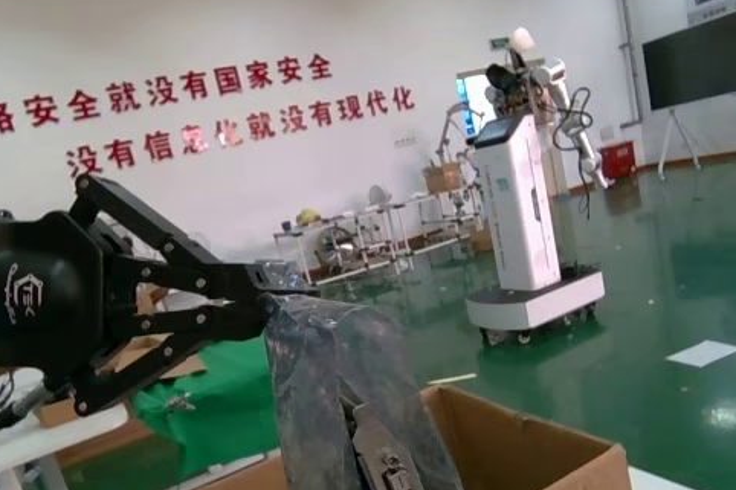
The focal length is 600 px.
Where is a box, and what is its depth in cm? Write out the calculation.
Location: (443, 177)
Endpoints: (426, 181), (462, 174)
Span in the image = sqrt((462 - 426)^2 + (181 - 174)^2) = 37 px
Physical span ≈ 34.8 cm
Distance = focal length * physical span / span in the image = 600 * 34.8 / 37 = 564.3 cm
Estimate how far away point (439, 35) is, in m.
6.365
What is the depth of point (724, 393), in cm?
216.6
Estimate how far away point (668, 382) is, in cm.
235.1
